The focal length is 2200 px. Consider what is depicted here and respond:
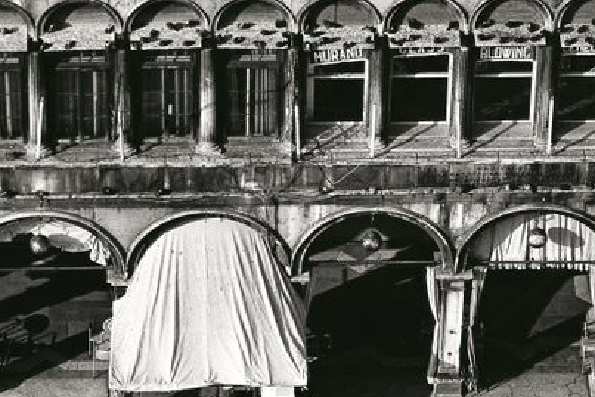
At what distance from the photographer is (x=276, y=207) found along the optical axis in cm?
6010

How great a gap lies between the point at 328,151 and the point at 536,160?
566cm

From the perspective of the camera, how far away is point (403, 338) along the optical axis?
215ft

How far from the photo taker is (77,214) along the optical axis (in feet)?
197

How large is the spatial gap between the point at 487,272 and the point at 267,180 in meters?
9.44

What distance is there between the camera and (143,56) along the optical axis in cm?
5885

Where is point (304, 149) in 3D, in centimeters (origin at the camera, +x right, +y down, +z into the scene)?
(20, -132, 5976)

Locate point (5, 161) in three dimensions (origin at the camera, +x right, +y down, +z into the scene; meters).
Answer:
(-7.89, -1.00, 59.41)

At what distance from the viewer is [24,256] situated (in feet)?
220

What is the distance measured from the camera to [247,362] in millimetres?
56483

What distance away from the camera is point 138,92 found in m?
59.4

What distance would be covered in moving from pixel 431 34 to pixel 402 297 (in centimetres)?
1145

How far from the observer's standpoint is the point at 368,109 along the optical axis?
59.5 metres

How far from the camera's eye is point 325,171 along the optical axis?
5969 cm

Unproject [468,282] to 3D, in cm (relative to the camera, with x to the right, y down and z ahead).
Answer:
(479, 235, 6155)

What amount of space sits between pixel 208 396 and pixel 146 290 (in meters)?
4.53

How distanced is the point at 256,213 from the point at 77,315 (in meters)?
8.95

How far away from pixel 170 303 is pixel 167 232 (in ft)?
9.94
